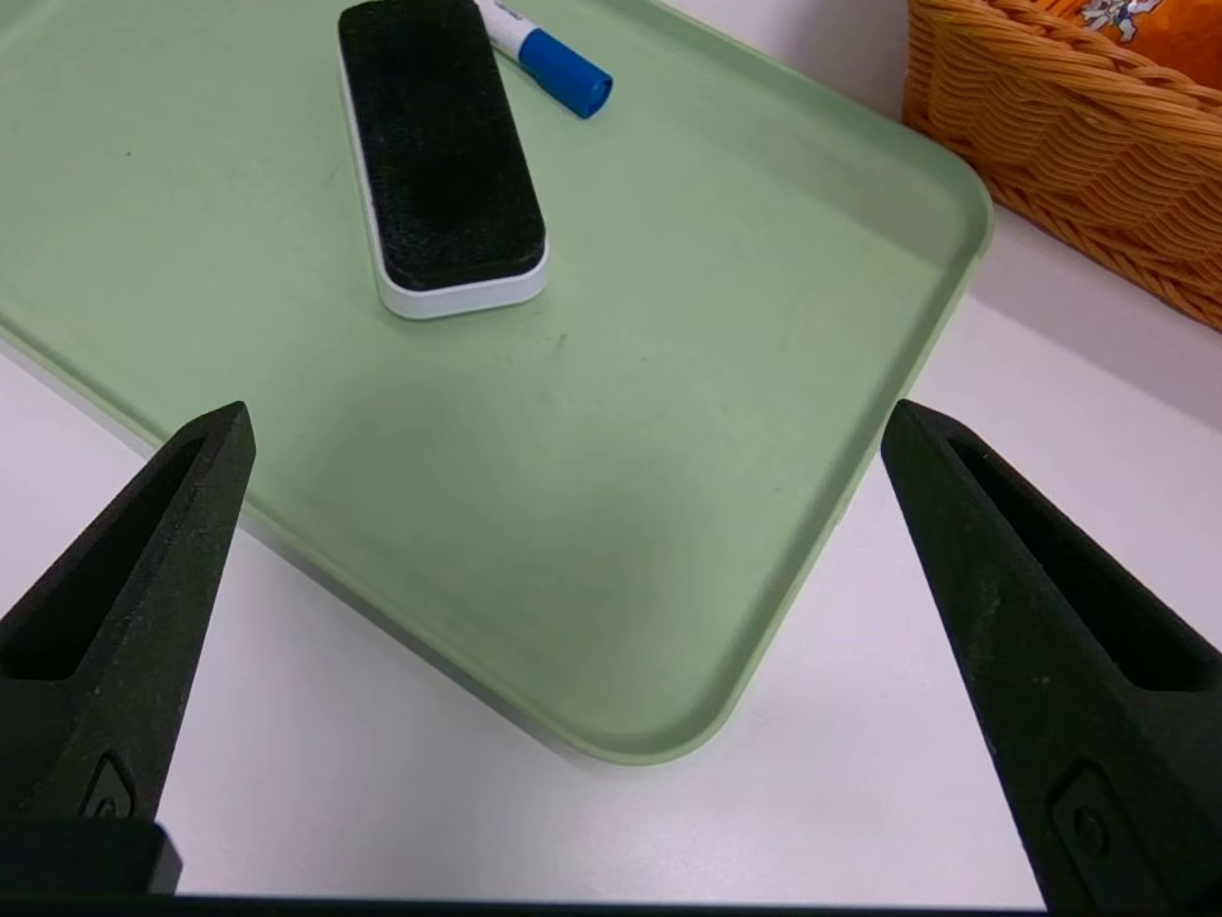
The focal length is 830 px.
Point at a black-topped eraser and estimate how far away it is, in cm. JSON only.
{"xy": [456, 218], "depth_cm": 27.2}
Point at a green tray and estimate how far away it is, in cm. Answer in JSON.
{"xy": [558, 469], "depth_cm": 27.6}
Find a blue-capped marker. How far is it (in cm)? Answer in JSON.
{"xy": [574, 80], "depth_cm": 32.1}
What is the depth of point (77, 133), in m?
0.322
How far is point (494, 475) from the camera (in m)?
0.274
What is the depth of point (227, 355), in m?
0.288
